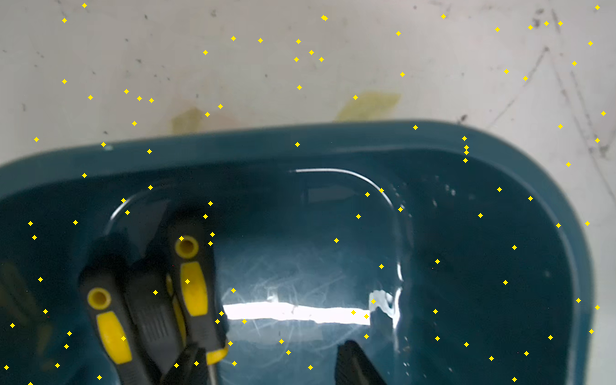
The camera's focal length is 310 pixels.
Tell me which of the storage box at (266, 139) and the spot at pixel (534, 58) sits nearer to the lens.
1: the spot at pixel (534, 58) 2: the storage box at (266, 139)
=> 2
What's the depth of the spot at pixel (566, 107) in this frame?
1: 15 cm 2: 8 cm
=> 1
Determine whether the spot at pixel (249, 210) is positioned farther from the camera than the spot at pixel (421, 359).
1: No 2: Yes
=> 1
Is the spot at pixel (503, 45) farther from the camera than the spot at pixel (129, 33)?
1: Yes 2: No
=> 1
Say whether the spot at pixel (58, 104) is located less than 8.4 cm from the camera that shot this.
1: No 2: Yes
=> 1
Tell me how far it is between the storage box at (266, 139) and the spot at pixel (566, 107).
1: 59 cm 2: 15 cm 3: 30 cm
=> 2
